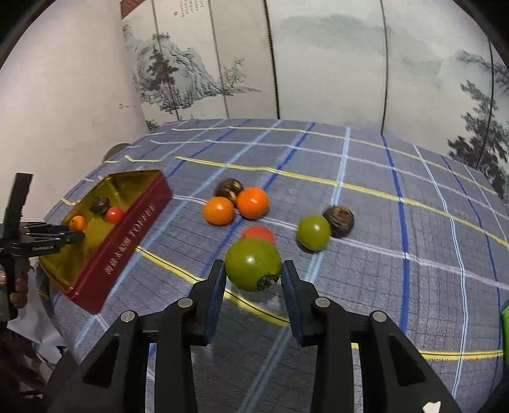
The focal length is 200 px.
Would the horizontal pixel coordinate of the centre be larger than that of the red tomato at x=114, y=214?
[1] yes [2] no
[1]
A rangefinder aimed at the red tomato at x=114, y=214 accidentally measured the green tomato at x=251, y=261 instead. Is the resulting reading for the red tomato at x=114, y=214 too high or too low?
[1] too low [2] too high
[1]
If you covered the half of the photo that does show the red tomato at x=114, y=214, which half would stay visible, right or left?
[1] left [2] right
[2]
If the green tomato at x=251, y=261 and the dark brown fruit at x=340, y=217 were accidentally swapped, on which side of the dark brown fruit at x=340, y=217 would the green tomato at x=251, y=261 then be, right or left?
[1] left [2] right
[2]
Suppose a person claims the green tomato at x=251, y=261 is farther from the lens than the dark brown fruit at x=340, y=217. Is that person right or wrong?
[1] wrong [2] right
[1]
